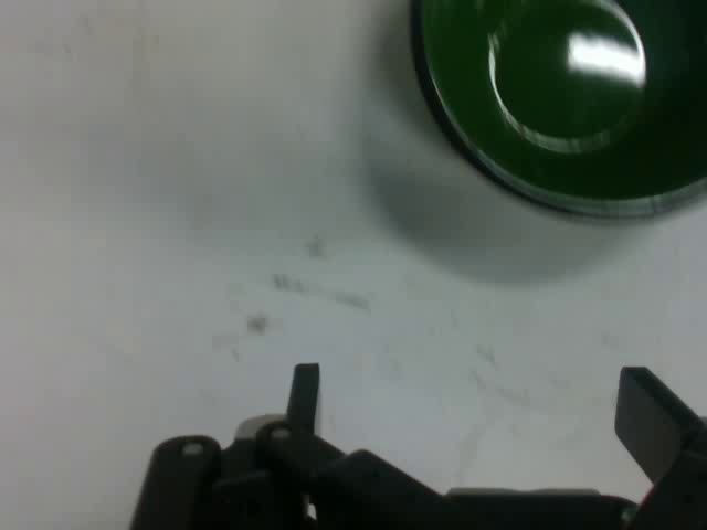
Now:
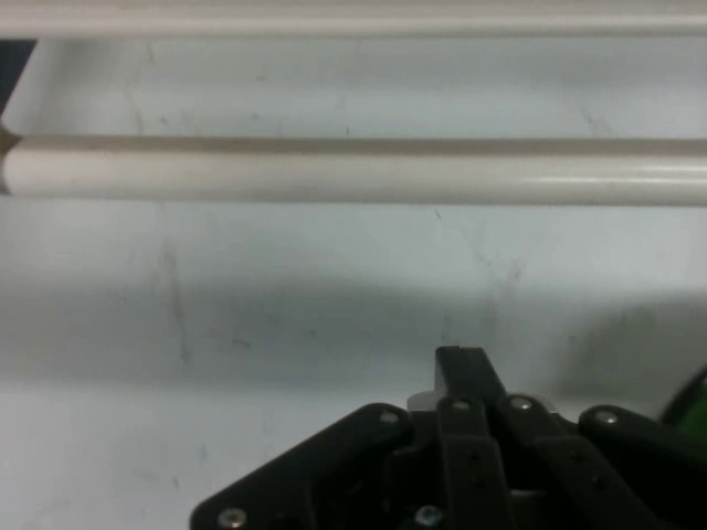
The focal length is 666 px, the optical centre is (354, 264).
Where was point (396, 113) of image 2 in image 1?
out of view
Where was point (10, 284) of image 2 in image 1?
out of view
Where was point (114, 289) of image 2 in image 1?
out of view
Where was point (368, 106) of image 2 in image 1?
out of view
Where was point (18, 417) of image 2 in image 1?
out of view
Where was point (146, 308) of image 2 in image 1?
out of view
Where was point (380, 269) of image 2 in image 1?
out of view
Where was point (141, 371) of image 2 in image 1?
out of view
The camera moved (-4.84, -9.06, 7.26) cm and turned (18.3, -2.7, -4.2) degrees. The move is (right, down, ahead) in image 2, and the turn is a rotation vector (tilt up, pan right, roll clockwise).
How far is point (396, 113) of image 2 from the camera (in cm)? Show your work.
In image 1: out of view, so can't triangulate
Depth by eye ≈ 30.7 cm
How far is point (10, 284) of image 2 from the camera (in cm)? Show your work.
In image 1: out of view, so can't triangulate
Depth by eye ≈ 30.1 cm
